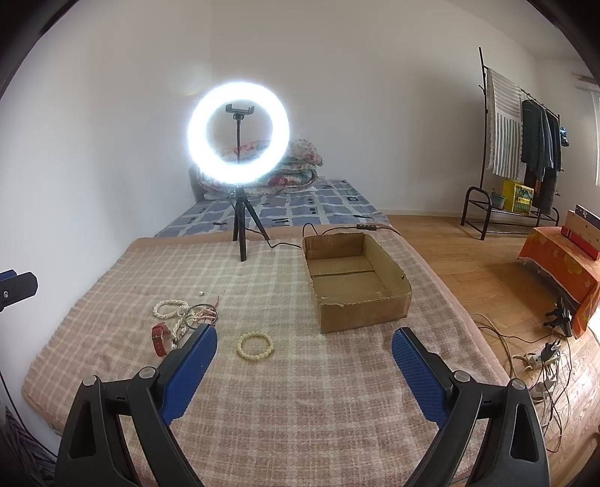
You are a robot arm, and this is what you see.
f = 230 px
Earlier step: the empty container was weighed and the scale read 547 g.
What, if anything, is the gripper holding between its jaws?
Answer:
The gripper isn't holding anything.
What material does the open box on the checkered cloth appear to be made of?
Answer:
It appears to be made of cardboard.
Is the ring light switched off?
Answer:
No, the ring light is glowing.
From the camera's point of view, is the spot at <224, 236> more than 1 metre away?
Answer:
nope
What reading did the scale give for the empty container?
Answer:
547 g
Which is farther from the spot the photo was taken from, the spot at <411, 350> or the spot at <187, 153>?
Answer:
spot at <187, 153>
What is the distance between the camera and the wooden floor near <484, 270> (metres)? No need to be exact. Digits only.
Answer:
1.07
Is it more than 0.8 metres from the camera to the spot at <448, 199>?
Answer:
yep
